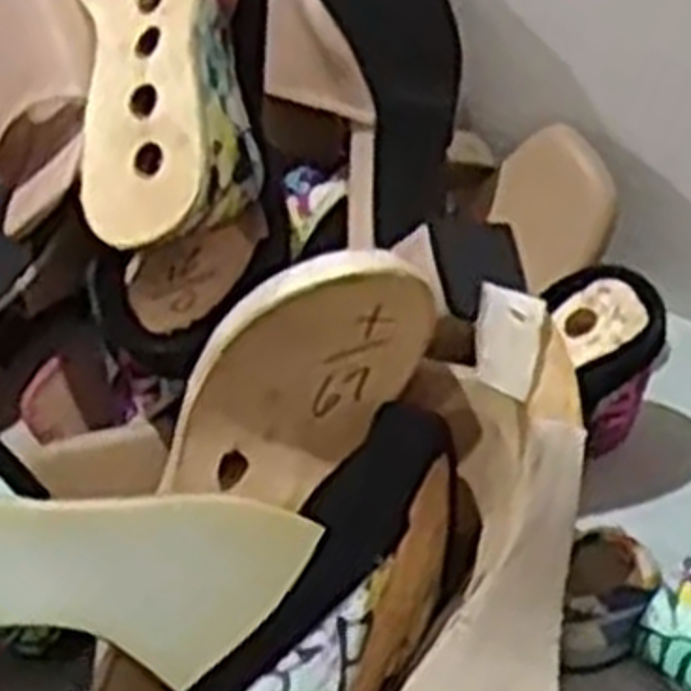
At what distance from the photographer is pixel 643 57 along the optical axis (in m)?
0.634

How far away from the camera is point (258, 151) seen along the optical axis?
649mm

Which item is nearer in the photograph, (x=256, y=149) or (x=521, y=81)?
(x=256, y=149)

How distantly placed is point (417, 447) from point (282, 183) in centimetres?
17.1

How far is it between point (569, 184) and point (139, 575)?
280 millimetres

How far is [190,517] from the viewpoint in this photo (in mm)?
583

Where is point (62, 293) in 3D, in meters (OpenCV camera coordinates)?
(-0.138, -0.025, 0.722)

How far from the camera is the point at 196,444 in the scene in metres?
0.586

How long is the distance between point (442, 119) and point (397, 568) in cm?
23.1

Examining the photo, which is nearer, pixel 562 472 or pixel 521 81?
pixel 562 472

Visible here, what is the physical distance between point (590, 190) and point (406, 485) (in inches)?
8.65

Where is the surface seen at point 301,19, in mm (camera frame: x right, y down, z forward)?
(-19, -148, 657)

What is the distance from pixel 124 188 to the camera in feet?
1.966

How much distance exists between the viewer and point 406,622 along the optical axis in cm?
56.7

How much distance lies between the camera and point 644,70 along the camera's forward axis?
2.090ft

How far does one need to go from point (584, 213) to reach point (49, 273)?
10.28 inches

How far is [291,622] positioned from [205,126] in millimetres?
204

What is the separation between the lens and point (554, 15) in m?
0.647

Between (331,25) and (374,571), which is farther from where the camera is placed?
(331,25)

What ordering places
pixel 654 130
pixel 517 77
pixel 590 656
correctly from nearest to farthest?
pixel 590 656 → pixel 654 130 → pixel 517 77

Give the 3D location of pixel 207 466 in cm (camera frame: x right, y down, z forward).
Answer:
(-5.6, 5.0, 59.2)

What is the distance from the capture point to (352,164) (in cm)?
66.1

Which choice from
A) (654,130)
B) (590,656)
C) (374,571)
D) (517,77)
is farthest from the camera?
(517,77)
